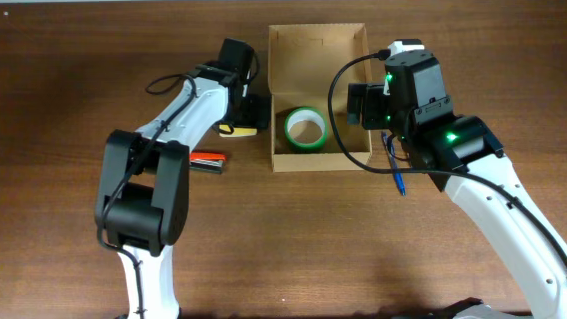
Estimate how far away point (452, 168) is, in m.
0.487
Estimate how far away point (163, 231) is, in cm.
51.8
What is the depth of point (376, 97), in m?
0.663
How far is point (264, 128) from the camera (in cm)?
89.1
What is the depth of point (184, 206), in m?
0.555
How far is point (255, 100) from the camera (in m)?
0.880
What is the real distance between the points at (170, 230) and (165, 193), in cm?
4.5
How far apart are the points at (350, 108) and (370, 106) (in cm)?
3.3
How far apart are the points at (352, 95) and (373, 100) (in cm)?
3.3
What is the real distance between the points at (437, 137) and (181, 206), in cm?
30.7
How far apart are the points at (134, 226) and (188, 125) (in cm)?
13.7
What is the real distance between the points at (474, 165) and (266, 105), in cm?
49.3
